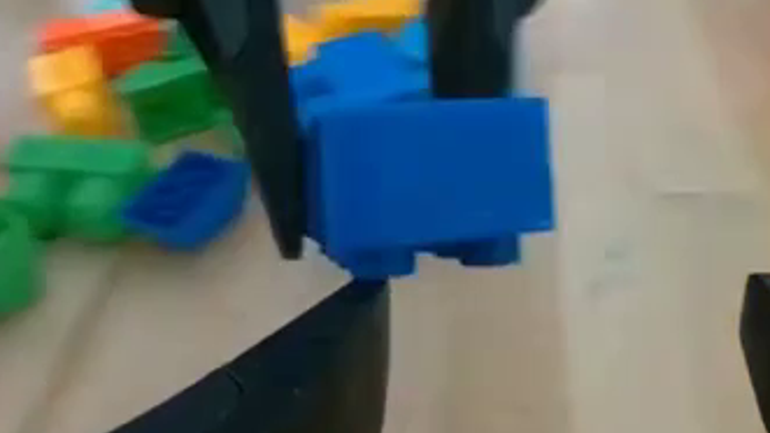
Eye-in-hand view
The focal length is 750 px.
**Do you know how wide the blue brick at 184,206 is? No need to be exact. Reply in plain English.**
Around 5 cm, I'd say.

